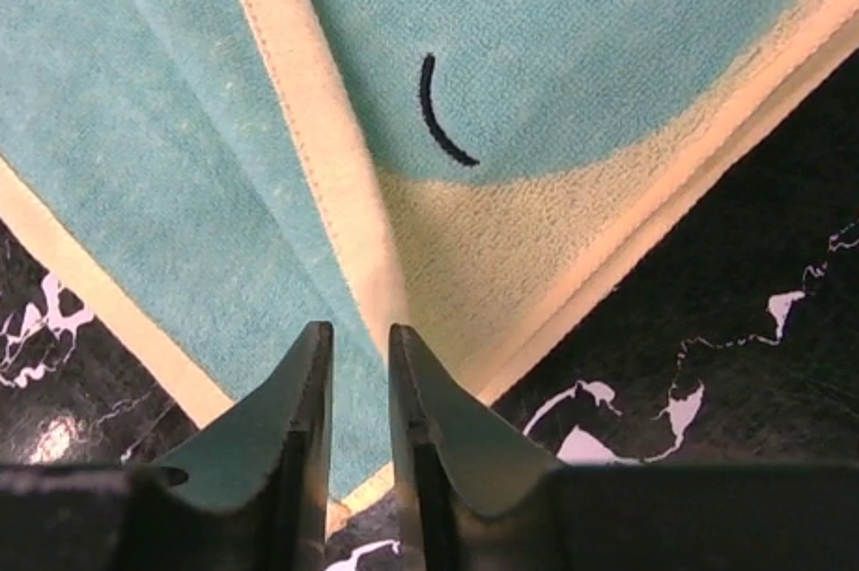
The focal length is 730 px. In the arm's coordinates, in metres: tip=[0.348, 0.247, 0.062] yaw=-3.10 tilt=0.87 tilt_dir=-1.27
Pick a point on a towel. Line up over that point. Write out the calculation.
Towel: pixel (370, 60)
Going straight down, the gripper lands at: (404, 317)
Offset right in the image ~ -0.008 m
Offset up in the image ~ 0.065 m
Image right, in the arm's axes = (cos(yaw), sin(yaw)) = (cos(-3.10), sin(-3.10)) = (-0.999, -0.042)
Image up, in the arm's axes = (-sin(yaw), cos(yaw)) = (0.042, -0.999)
Move = offset right * image right + offset up * image up = -0.008 * (-0.999, -0.042) + 0.065 * (0.042, -0.999) = (0.011, -0.065) m
New position = tip + move = (0.348, 0.247) + (0.011, -0.065) = (0.359, 0.182) m
Distance to move = sqrt(0.011**2 + (-0.065)**2) = 0.066 m
Already lined up (within 0.02 m)? 0.066 >= 0.02, so no
